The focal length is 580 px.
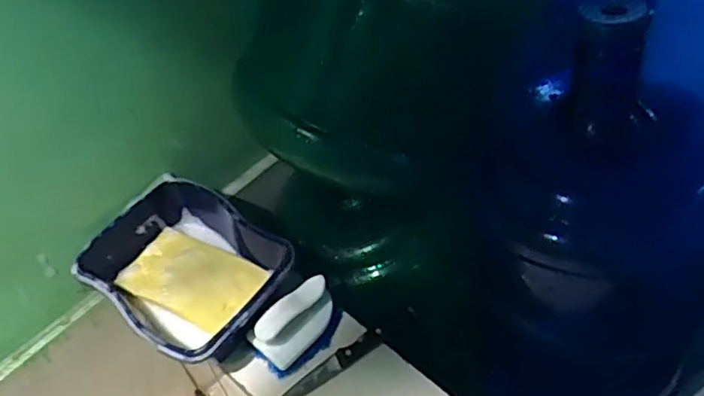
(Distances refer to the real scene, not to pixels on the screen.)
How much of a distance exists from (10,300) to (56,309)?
62mm

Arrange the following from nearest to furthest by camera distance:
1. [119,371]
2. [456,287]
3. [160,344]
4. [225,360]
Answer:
[160,344]
[225,360]
[456,287]
[119,371]

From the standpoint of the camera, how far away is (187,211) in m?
0.716

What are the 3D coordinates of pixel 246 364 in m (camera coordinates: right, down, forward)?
(-0.113, 0.177, 0.621)

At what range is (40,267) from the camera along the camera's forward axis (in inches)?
24.19

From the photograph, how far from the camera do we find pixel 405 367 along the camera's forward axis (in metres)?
0.619

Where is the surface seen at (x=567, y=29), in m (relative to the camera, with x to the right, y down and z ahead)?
(0.179, -0.139, 0.483)

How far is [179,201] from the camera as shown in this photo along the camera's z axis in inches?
27.71

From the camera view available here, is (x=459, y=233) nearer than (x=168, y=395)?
Yes

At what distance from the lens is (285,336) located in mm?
621

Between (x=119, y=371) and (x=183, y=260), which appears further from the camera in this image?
(x=119, y=371)

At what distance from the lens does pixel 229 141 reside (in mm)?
787

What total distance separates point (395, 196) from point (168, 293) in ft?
0.959

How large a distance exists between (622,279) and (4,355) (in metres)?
0.680

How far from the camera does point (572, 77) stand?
0.508m

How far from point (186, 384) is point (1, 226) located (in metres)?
0.486

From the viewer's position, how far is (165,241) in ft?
2.255

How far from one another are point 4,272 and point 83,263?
7.6 centimetres

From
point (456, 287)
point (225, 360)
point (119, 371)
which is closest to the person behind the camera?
point (225, 360)

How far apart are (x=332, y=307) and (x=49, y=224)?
0.317 m

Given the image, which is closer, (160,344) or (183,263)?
(160,344)

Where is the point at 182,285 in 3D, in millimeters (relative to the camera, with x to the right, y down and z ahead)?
(-189, 98, 650)

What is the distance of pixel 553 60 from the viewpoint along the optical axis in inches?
19.97
